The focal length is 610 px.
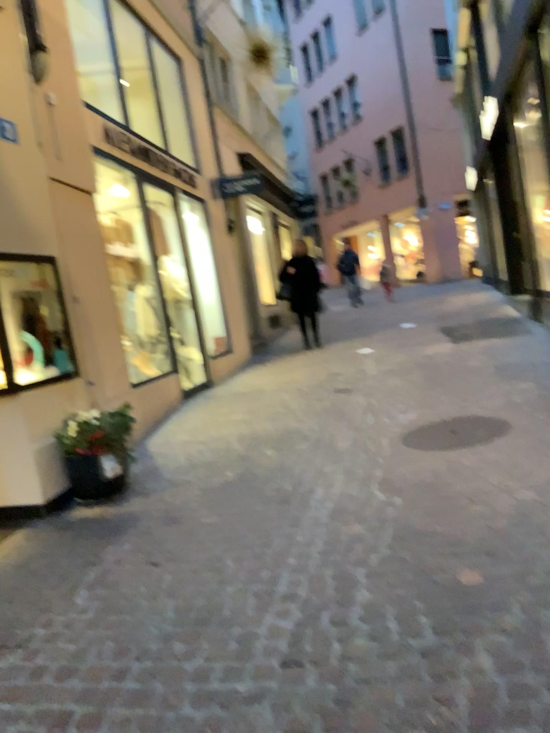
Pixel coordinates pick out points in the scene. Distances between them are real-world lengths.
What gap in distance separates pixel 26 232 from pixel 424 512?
3.21 m

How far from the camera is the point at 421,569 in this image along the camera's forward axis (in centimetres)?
250

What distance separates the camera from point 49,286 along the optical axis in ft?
14.6

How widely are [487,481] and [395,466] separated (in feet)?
2.16

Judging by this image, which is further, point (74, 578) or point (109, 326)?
point (109, 326)

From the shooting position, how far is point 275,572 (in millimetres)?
2734

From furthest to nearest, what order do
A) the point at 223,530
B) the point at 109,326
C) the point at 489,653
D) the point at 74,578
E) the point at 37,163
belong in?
the point at 109,326 → the point at 37,163 → the point at 223,530 → the point at 74,578 → the point at 489,653

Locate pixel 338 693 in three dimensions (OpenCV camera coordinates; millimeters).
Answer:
(200, 1037, 1905)

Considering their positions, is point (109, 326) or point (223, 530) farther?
point (109, 326)

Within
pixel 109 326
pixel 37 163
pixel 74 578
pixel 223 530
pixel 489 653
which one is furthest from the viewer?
pixel 109 326

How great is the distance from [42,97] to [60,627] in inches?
144

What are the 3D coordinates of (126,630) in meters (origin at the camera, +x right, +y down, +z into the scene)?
(-0.59, 1.09, 2.47)

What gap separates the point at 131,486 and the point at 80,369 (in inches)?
40.4

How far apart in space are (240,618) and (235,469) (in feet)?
6.17

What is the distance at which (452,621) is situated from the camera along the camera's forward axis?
212 centimetres

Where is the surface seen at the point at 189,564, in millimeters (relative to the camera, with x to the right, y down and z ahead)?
(-406, 986, 2947)

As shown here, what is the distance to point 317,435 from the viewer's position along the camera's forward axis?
4785mm

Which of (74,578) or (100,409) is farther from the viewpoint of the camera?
(100,409)

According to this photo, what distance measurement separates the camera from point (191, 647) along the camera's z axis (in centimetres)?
229

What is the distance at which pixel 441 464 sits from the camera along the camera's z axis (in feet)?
11.9

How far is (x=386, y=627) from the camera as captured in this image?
7.14ft

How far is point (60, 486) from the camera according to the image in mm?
4066

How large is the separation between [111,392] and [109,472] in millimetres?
1013
